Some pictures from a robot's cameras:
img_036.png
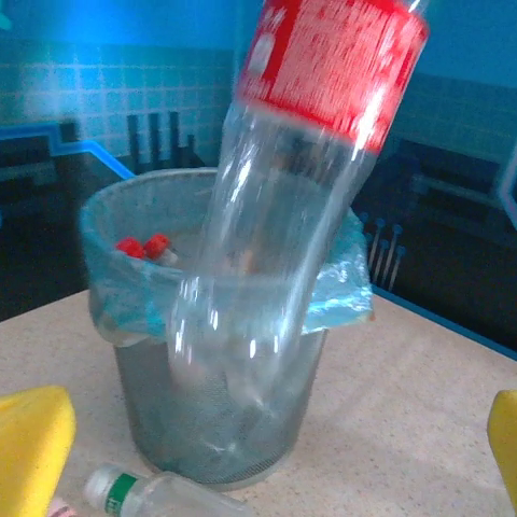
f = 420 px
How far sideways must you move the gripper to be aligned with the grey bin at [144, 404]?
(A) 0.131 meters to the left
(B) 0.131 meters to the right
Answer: A
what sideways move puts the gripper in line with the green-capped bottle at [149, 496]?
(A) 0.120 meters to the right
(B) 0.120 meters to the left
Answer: B
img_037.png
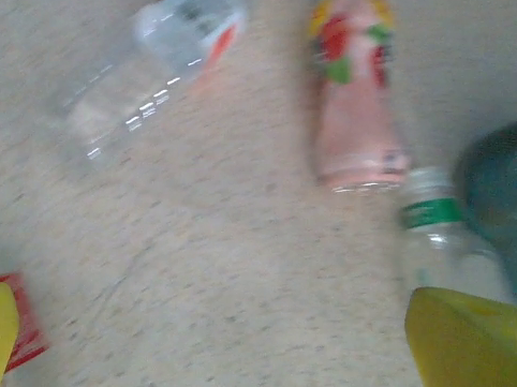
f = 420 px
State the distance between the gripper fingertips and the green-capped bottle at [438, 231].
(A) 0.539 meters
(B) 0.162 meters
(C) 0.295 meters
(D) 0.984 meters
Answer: C
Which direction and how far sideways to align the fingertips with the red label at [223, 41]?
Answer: 0.009 meters to the right.
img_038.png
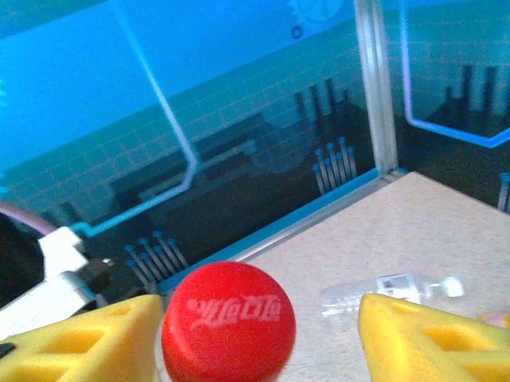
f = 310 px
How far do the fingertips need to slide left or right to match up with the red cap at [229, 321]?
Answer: 0.008 meters to the left.
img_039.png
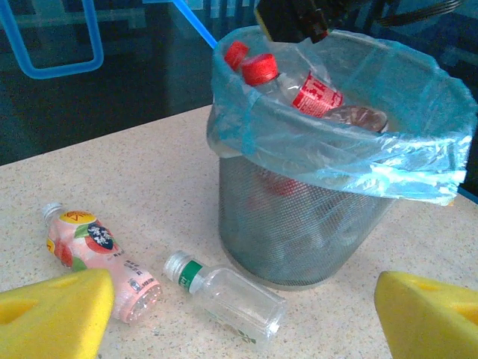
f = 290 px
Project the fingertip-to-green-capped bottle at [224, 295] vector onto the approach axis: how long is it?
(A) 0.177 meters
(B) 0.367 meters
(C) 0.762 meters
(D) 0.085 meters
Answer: A
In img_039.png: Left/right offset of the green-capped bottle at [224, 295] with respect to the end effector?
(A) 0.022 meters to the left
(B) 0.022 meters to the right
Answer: A
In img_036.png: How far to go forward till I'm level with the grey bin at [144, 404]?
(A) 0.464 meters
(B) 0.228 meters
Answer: B
